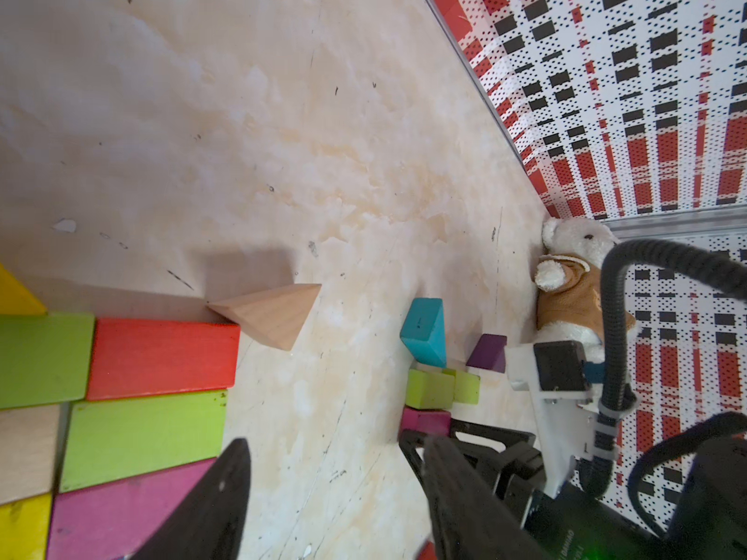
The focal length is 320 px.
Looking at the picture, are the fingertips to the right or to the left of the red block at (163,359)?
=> right
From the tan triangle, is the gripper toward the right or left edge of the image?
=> right
